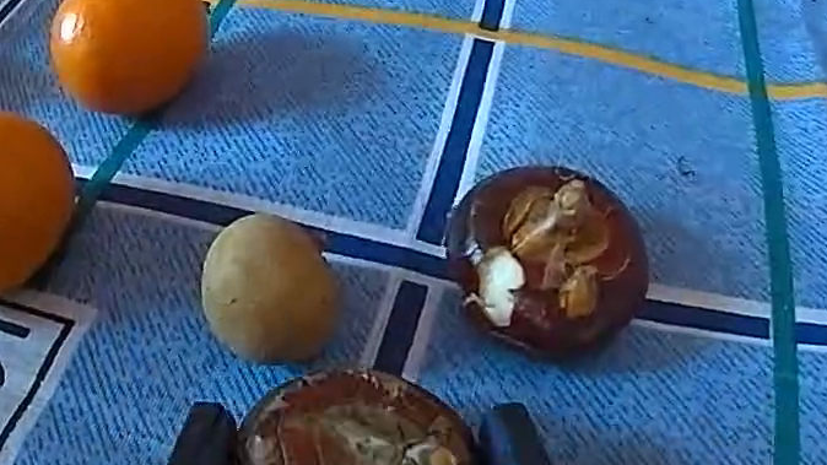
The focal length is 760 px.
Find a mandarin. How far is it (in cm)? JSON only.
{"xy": [129, 36], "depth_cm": 16.8}
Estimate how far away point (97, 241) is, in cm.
15.9
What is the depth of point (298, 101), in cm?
18.6
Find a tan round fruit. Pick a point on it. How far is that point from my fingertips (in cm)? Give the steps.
Where the fingertips would meet: at (358, 438), depth ≈ 12.9 cm
Tan round fruit: at (265, 274), depth ≈ 12.9 cm
Ahead = object depth - fingertip depth = 12.9 - 12.9 = 0.0 cm
Right of the fingertips ≈ -1.6 cm
Down from the fingertips ≈ -2.9 cm
Total distance = sqrt(ahead^2 + right^2 + down^2) = sqrt(0.0^2 + (-1.6)^2 + (-2.9)^2) = 3.3 cm
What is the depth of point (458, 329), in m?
0.14
